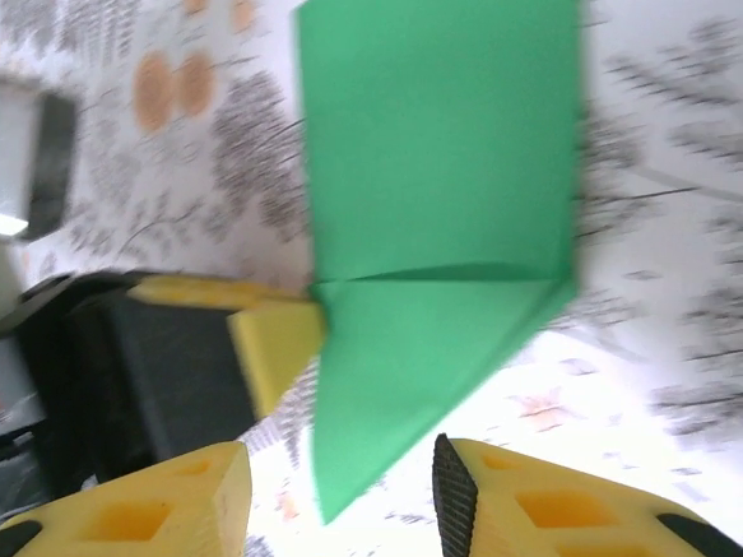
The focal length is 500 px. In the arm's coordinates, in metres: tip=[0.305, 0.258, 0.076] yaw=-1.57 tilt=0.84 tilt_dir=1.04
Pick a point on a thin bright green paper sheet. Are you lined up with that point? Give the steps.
Thin bright green paper sheet: at (441, 69)
Where the gripper would land, going straight down: (499, 389)
Gap right in the picture: about -0.016 m
Gap up in the picture: about 0.091 m
Picture right, in the arm's axes = (cos(yaw), sin(yaw)) = (cos(-1.57), sin(-1.57)) = (0.001, -1.000)
Picture up, in the arm's axes = (-sin(yaw), cos(yaw)) = (1.000, 0.001)
Move = gap right * picture right + gap up * picture up = -0.016 * (0.001, -1.000) + 0.091 * (1.000, 0.001) = (0.091, 0.016) m
New position = tip + move = (0.305, 0.258) + (0.091, 0.016) = (0.396, 0.274) m
Length of the move = sqrt(0.091^2 + 0.016^2) = 0.092 m
Lined up (within 0.02 m)? 0.092 >= 0.02, so no
